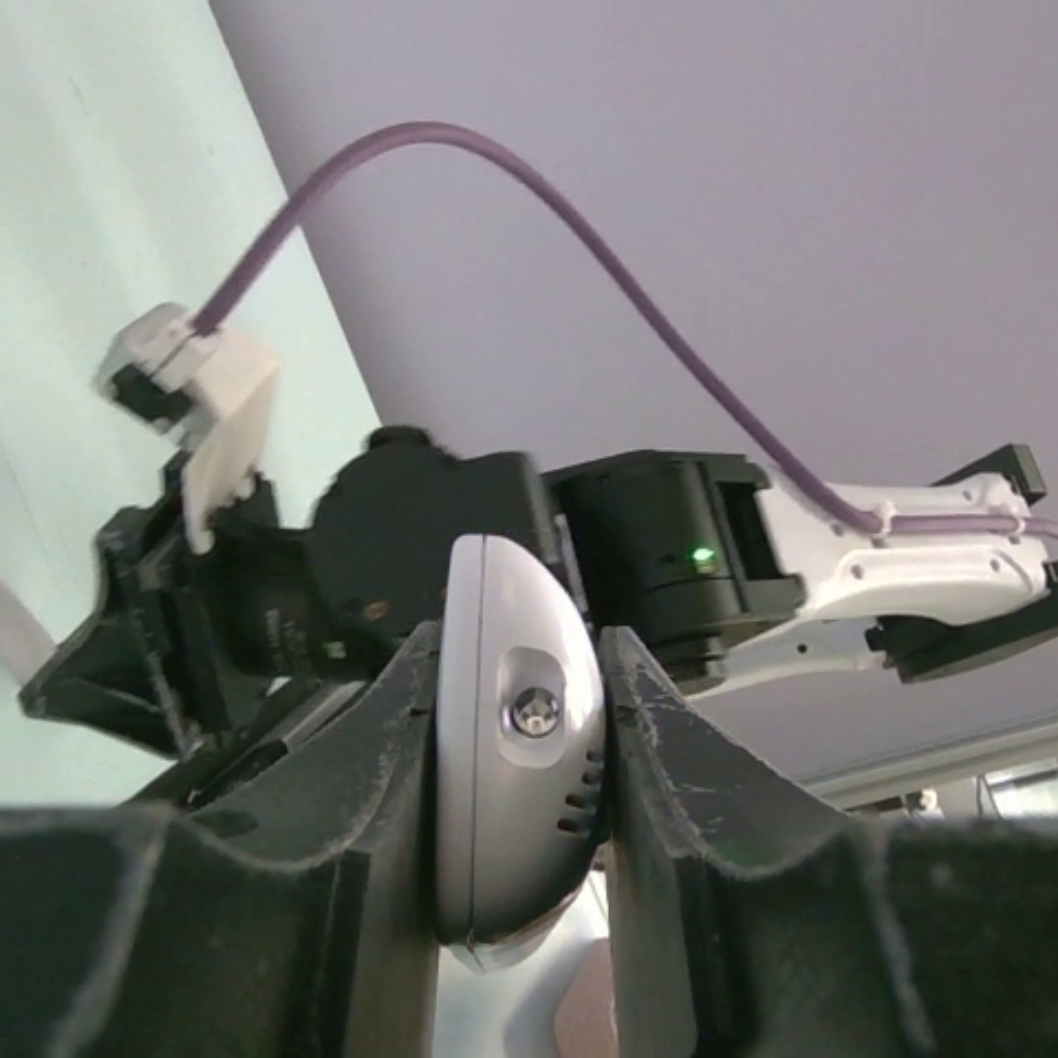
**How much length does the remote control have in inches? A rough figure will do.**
Best guess, 2 in.

